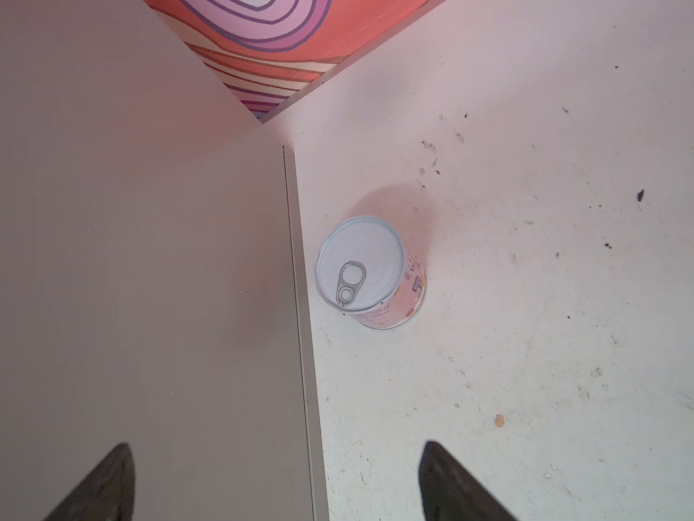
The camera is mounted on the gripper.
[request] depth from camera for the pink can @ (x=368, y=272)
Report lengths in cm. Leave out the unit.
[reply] 28.2
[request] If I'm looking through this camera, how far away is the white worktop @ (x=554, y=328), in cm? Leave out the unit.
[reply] 27.9
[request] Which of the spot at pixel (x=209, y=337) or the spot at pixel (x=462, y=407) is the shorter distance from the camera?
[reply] spot at pixel (x=209, y=337)
